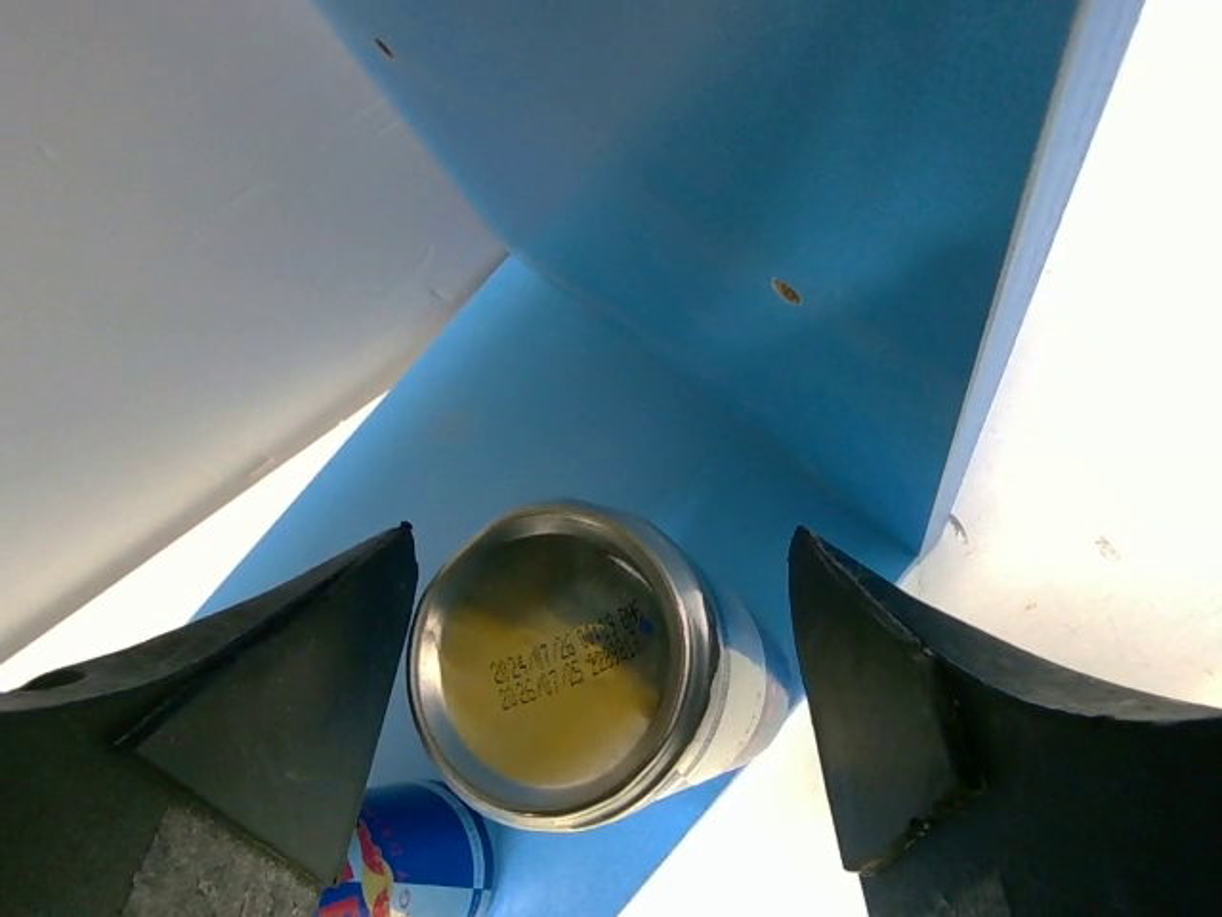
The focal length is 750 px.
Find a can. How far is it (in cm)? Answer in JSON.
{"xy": [587, 682], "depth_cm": 12.4}
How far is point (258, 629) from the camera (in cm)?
9.2
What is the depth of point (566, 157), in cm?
16.3
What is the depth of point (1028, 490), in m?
0.23
